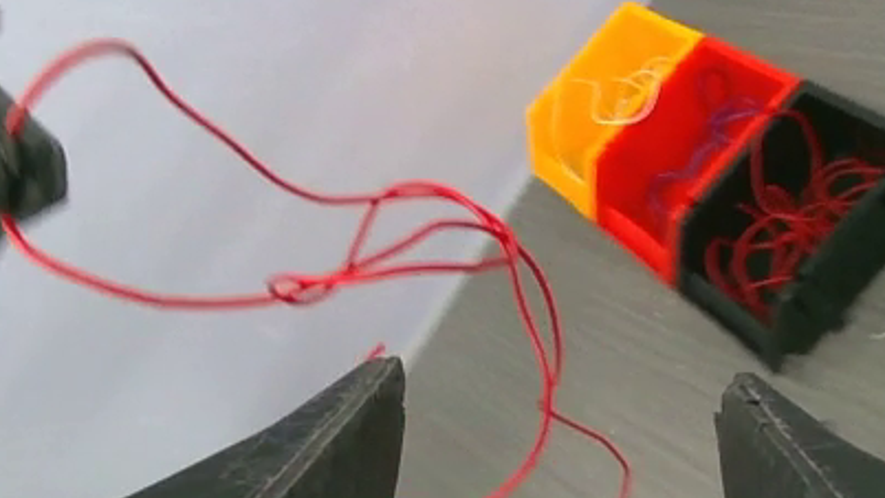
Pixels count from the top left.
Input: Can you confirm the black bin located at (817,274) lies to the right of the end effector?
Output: yes
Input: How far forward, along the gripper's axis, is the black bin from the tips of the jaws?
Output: approximately 280 mm
